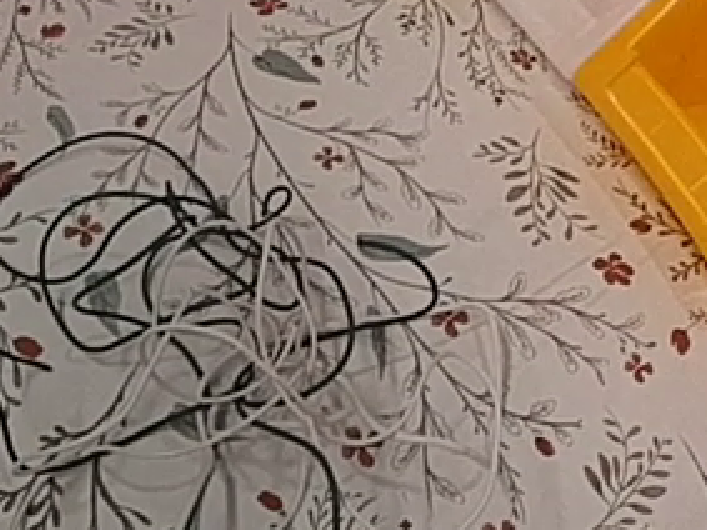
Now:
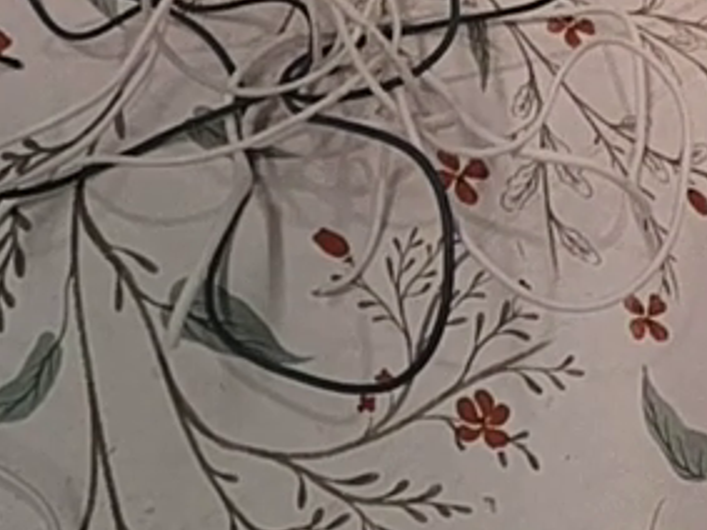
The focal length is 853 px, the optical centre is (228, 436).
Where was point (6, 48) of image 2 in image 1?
[39, 355]
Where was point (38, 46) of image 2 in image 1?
[63, 354]
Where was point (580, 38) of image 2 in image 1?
[457, 328]
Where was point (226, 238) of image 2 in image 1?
[198, 501]
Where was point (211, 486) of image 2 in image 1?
out of view
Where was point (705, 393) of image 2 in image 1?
out of view
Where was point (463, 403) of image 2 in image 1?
out of view
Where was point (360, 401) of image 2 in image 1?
out of view
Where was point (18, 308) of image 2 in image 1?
out of view
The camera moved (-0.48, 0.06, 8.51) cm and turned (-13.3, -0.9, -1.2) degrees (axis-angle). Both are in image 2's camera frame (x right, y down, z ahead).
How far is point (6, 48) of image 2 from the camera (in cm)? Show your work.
Same point in image 1: (39, 355)
Lens distortion: too large to triangulate
Depth by eye ≈ 19.1 cm
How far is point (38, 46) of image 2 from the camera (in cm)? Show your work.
Same point in image 1: (63, 354)
Lens distortion: too large to triangulate
Depth by eye ≈ 19.2 cm
